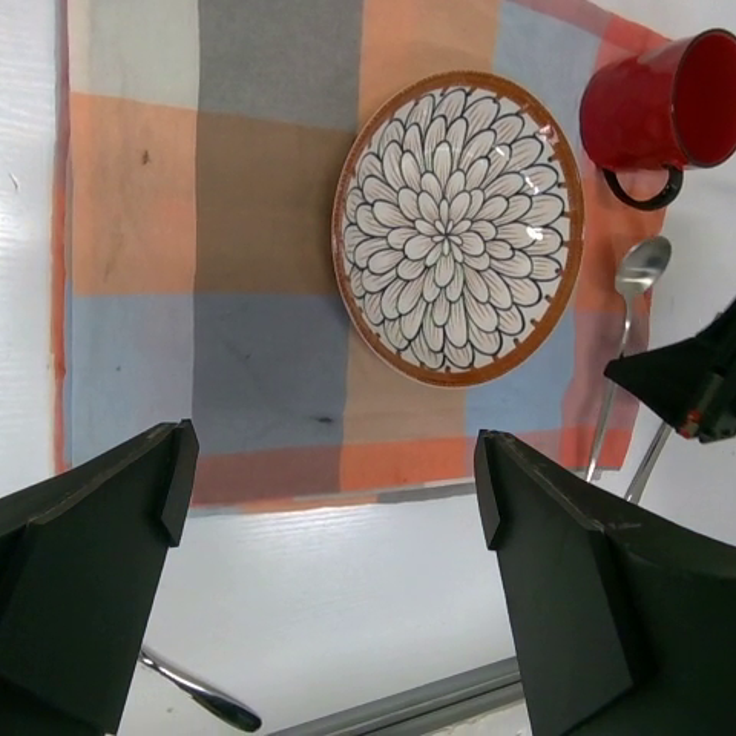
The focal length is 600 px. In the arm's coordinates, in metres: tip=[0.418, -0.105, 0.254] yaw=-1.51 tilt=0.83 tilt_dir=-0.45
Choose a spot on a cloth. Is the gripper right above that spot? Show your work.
Cloth: at (218, 111)
Where the gripper would land: (161, 337)
Error right in the picture ≈ 0.036 m
Error up in the picture ≈ 0.129 m
Picture right, in the arm's axes = (cos(yaw), sin(yaw)) = (cos(-1.51), sin(-1.51)) = (0.061, -0.998)
Picture up, in the arm's axes = (-sin(yaw), cos(yaw)) = (0.998, 0.061)
Move = error right * picture right + error up * picture up = 0.036 * (0.061, -0.998) + 0.129 * (0.998, 0.061) = (0.131, -0.028) m
New position = tip + move = (0.418, -0.105) + (0.131, -0.028) = (0.549, -0.133) m
Distance to move = sqrt(0.131^2 + (-0.028)^2) = 0.134 m
Lined up (within 0.02 m)? 0.134 >= 0.02, so no
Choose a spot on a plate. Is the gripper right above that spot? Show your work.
Plate: at (459, 210)
Where the gripper would land: (161, 337)
Error right in the picture ≈ 0.206 m
Error up in the picture ≈ 0.081 m
Picture right, in the arm's axes = (cos(yaw), sin(yaw)) = (cos(-1.51), sin(-1.51)) = (0.061, -0.998)
Picture up, in the arm's axes = (-sin(yaw), cos(yaw)) = (0.998, 0.061)
Move = error right * picture right + error up * picture up = 0.206 * (0.061, -0.998) + 0.081 * (0.998, 0.061) = (0.093, -0.201) m
New position = tip + move = (0.418, -0.105) + (0.093, -0.201) = (0.511, -0.306) m
Distance to move = sqrt(0.093^2 + (-0.201)^2) = 0.221 m
Lined up (within 0.02 m)? 0.221 >= 0.02, so no
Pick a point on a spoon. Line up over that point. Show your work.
Spoon: at (643, 264)
Where the gripper would land: (161, 337)
Error right in the picture ≈ 0.353 m
Error up in the picture ≈ 0.045 m
Picture right, in the arm's axes = (cos(yaw), sin(yaw)) = (cos(-1.51), sin(-1.51)) = (0.061, -0.998)
Picture up, in the arm's axes = (-sin(yaw), cos(yaw)) = (0.998, 0.061)
Move = error right * picture right + error up * picture up = 0.353 * (0.061, -0.998) + 0.045 * (0.998, 0.061) = (0.066, -0.350) m
New position = tip + move = (0.418, -0.105) + (0.066, -0.350) = (0.484, -0.455) m
Distance to move = sqrt(0.066^2 + (-0.350)^2) = 0.356 m
Lined up already (within 0.02 m)? 0.356 >= 0.02, so no
